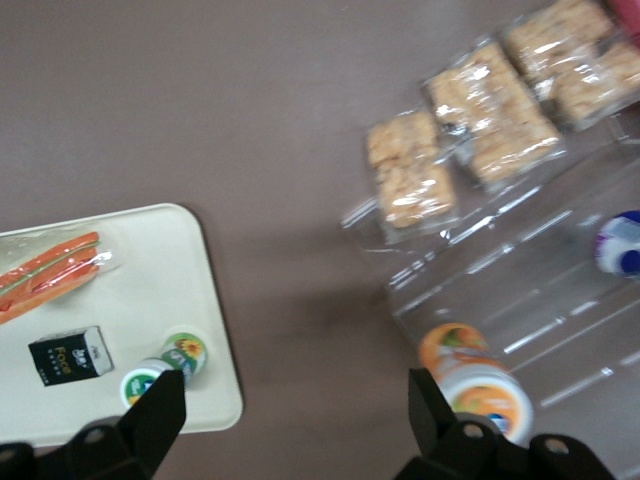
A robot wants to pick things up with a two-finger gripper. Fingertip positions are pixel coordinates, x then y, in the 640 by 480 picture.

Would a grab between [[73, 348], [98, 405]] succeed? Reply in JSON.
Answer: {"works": false, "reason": "finger_hits_object"}

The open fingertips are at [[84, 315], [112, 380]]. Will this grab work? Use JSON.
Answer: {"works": true}

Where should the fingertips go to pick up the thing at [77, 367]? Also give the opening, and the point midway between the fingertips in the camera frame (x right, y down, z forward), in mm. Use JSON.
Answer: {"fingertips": [[66, 317], [87, 384]], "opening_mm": 85, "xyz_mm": [-288, 129, 444]}

